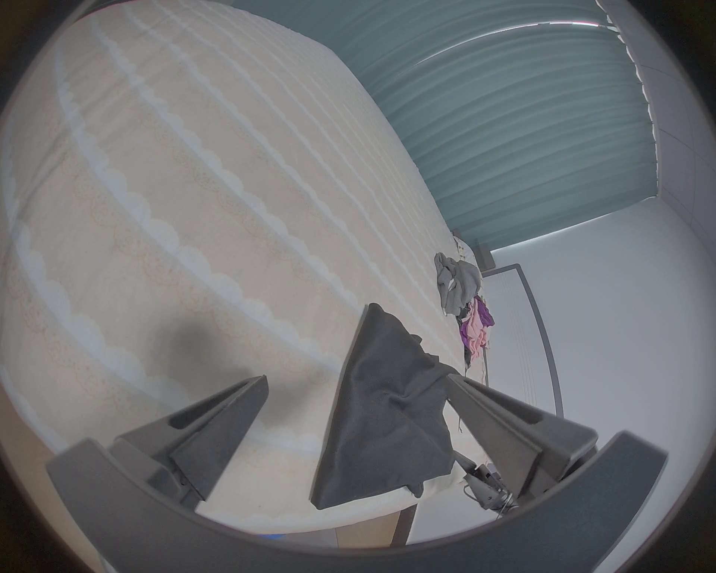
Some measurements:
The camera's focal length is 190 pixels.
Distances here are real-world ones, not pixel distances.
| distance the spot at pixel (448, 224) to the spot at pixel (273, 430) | 1900 mm |
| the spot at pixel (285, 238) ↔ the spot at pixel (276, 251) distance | 18 mm |
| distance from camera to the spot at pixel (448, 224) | 1638 mm |
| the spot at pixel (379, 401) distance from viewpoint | 191 mm |
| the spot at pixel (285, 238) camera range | 173 mm |
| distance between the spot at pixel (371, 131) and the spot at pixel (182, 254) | 640 mm |
